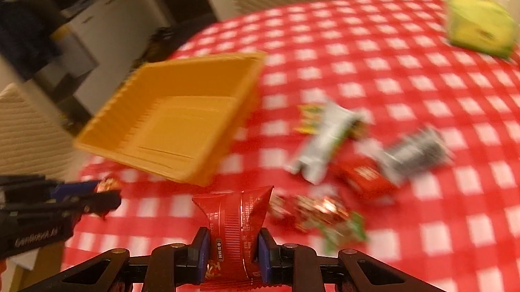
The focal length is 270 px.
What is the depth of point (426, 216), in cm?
20.3
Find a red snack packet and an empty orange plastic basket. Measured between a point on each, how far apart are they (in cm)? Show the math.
Red snack packet: pixel (233, 226), depth ≈ 12.7 cm
Empty orange plastic basket: pixel (180, 122), depth ≈ 41.6 cm
Gap across the image ≈ 13.2 cm
Depth gap = 41.6 − 12.7 = 28.9 cm
Distance = √(gap across the image² + depth gap²) = √(13.2² + 28.9²) = 31.8 cm
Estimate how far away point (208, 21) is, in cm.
269.1
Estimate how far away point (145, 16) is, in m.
2.568
